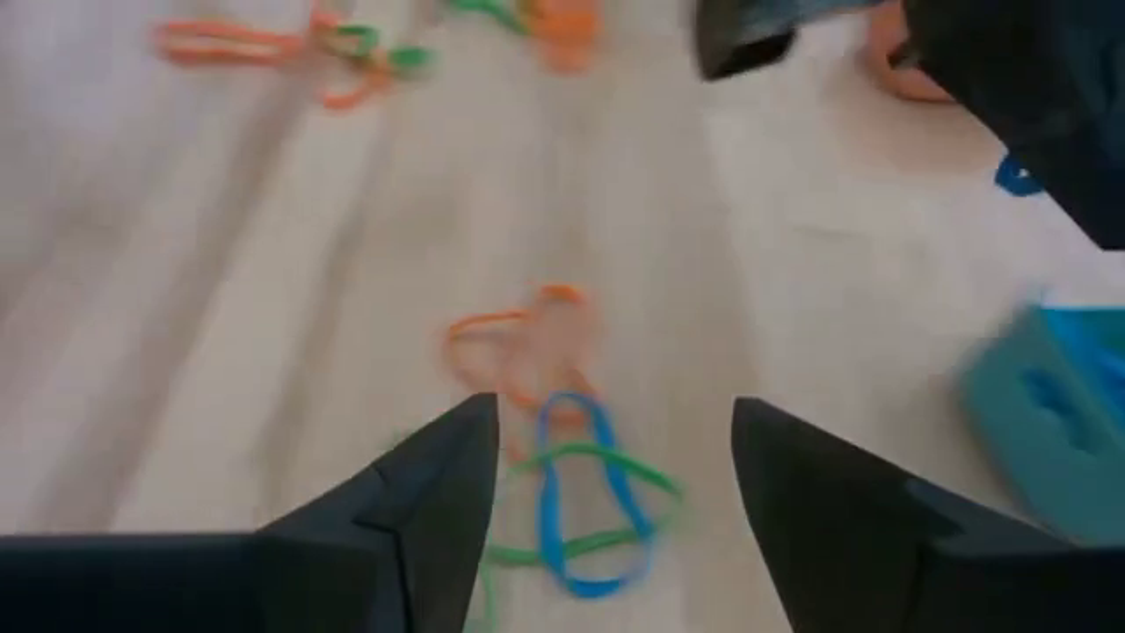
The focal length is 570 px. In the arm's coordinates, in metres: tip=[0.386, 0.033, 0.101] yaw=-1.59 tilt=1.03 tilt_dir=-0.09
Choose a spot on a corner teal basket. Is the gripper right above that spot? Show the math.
Corner teal basket: pixel (1045, 407)
Where the gripper would land: (558, 565)
Gap right in the picture ≈ 0.184 m
Gap up in the picture ≈ 0.056 m
Picture right, in the arm's axes = (cos(yaw), sin(yaw)) = (cos(-1.59), sin(-1.59)) = (-0.019, -1.000)
Picture up, in the arm's axes = (-sin(yaw), cos(yaw)) = (1.000, -0.019)
Move = gap right × picture right + gap up × picture up = 0.184 × (-0.019, -1.000) + 0.056 × (1.000, -0.019) = (0.053, -0.185) m
Target = tip + move = (0.386, 0.033) + (0.053, -0.185) = (0.439, -0.152) m
Length of the move = √(0.053² + (-0.185)²) = 0.192 m
Lined up (within 0.02 m)? 0.192 ≥ 0.02, so no
